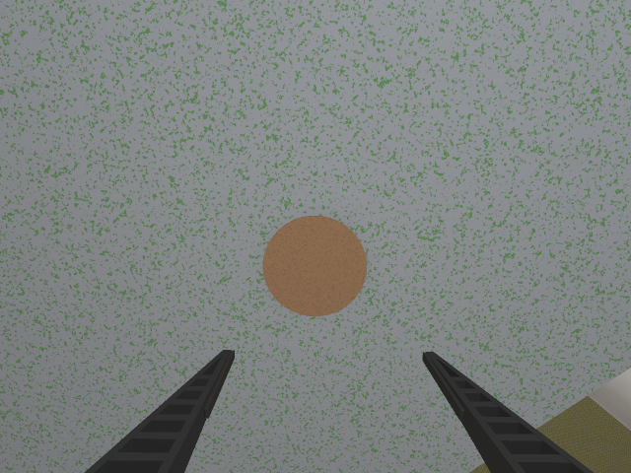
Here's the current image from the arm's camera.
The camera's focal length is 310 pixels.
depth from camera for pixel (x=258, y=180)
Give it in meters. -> 0.294 meters
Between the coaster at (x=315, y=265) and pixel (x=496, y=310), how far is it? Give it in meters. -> 0.189 meters
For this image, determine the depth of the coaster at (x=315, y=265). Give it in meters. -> 0.304 meters
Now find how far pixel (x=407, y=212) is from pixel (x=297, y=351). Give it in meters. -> 0.180 meters
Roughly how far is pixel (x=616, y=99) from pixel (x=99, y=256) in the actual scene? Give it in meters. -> 0.501 meters
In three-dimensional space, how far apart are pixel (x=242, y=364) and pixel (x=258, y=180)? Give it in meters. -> 0.192 meters
